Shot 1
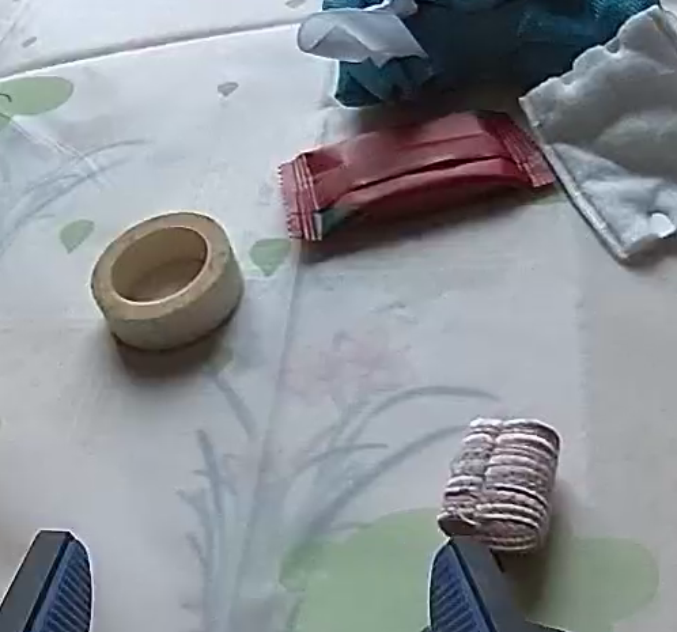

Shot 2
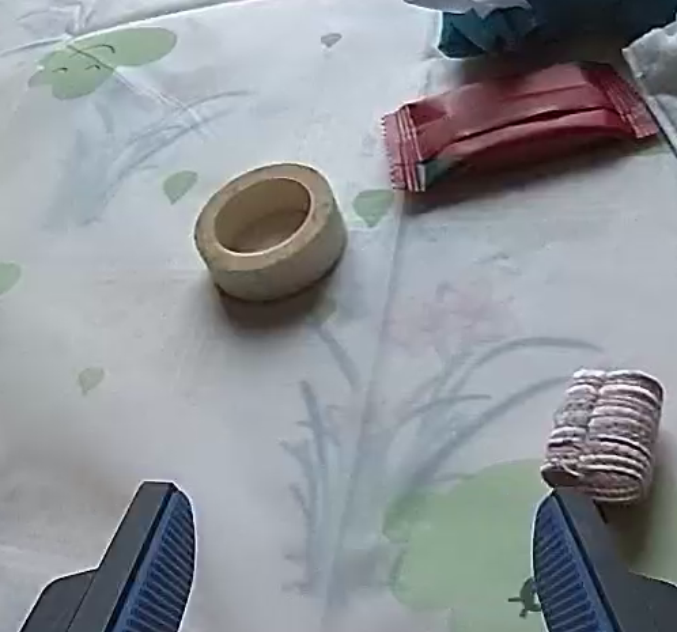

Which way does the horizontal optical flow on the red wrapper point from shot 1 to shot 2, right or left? right
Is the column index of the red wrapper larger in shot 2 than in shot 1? yes
